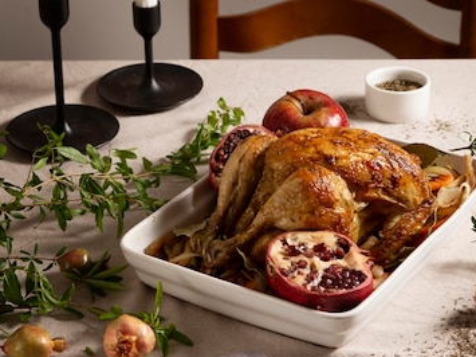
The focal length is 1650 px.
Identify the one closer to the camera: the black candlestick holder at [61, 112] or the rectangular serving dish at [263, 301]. the rectangular serving dish
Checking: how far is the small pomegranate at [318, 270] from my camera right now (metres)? 1.361m
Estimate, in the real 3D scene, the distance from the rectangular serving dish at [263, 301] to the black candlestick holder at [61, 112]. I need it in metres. 0.453m
